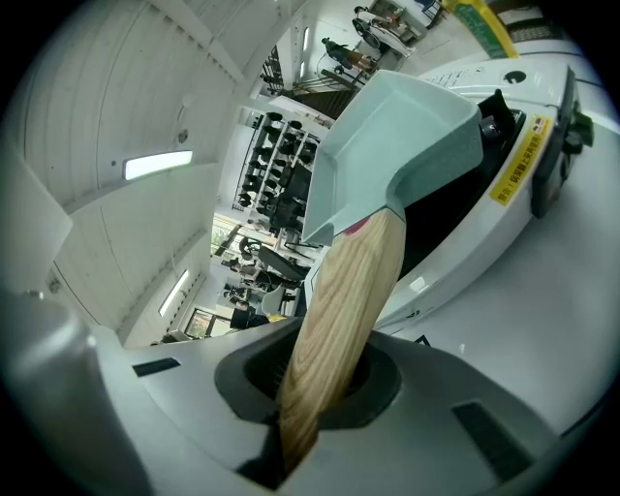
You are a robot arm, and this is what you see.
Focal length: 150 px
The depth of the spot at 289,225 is 2.26 m.
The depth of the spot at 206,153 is 2.46 m.
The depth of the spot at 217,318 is 3.95 m.
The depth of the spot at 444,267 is 0.08 m.
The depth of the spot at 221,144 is 2.67 m.
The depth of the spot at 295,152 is 2.49 m.
